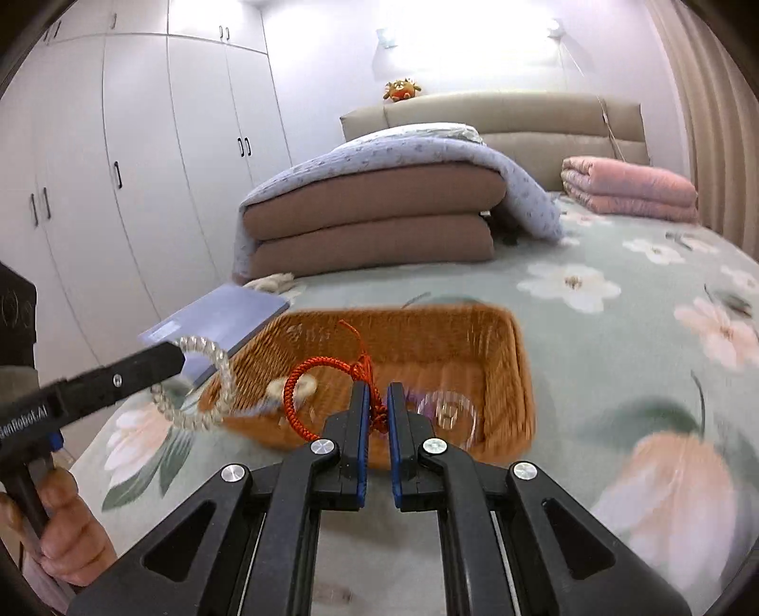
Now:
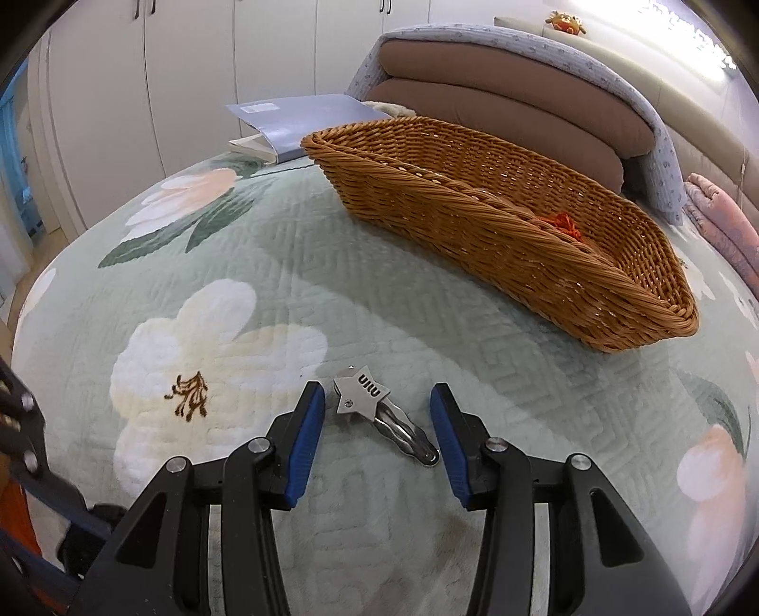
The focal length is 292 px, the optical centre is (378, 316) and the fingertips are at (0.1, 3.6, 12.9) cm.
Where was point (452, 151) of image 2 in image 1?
[318, 337]
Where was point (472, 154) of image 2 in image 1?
[332, 333]
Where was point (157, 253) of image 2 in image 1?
[142, 497]
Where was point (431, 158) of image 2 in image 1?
[305, 346]
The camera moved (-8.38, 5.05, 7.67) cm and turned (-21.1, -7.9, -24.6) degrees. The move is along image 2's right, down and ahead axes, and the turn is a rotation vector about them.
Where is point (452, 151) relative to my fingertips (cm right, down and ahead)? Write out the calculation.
Same point in image 1: (318, 337)
Lens distortion: too large to triangulate
Depth ≈ 26.9 cm
Right of the camera ≈ 7.9 cm
Down from the camera ≈ -17.6 cm
Offset = (right, down, depth) - fingertips = (7.9, -17.6, 26.9) - (0.1, 3.6, 12.9) = (7.8, -21.2, 14.0) cm
Would the fingertips close on that exact spot? no
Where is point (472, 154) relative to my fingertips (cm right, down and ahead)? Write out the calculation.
Same point in image 1: (332, 333)
Lens distortion: too large to triangulate
Depth ≈ 25.8 cm
Right of the camera ≈ 9.8 cm
Down from the camera ≈ -16.8 cm
Offset = (right, down, depth) - fingertips = (9.8, -16.8, 25.8) - (0.1, 3.6, 12.9) = (9.7, -20.4, 12.9) cm
Would the fingertips close on that exact spot? no
